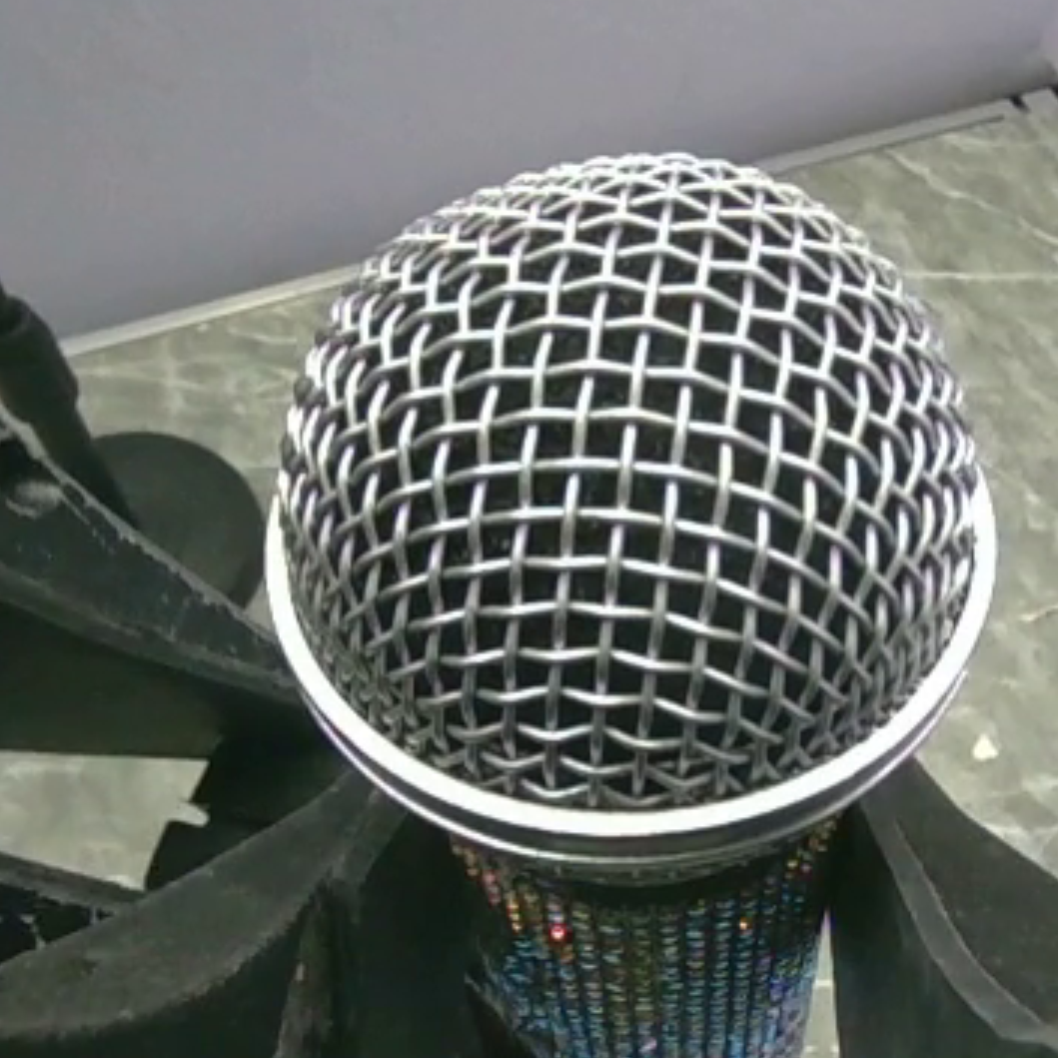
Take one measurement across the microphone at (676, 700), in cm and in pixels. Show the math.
Actual span ≈ 4.3 cm
Opposite edges: (437, 823), (992, 539)
Span in the image = sqrt((992 - 437)^2 + (823 - 539)^2) = 623 px
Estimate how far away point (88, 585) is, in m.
0.145
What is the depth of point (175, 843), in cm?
17.0
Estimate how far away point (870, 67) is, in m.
0.725
